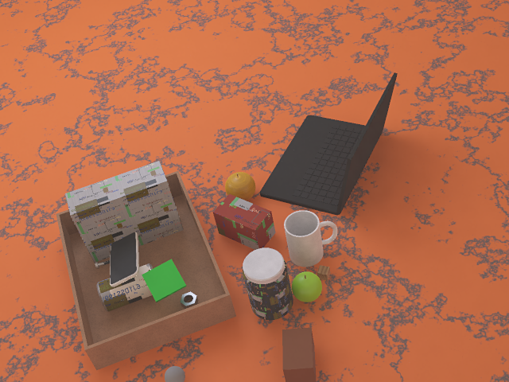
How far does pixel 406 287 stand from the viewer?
148.0 cm

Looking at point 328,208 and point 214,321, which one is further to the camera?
point 328,208

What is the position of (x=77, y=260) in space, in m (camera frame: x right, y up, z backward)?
(-0.407, -0.160, -1.666)

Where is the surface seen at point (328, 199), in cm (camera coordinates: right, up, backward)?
(16.9, -1.9, -166.7)

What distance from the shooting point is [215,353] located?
143.9 centimetres

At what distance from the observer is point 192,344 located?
146.2cm

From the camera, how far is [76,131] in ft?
6.585

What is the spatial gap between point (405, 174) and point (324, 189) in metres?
0.194

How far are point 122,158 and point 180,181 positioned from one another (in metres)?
0.274

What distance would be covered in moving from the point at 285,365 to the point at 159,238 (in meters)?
0.492

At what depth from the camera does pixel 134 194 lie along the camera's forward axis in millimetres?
1550

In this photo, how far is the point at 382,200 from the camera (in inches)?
65.24

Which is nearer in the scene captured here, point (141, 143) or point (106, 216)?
point (106, 216)

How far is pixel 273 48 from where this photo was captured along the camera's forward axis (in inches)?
84.29

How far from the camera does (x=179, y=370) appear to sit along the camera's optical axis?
1.384 meters

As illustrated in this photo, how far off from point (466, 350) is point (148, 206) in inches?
28.40

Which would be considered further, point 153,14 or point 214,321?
point 153,14

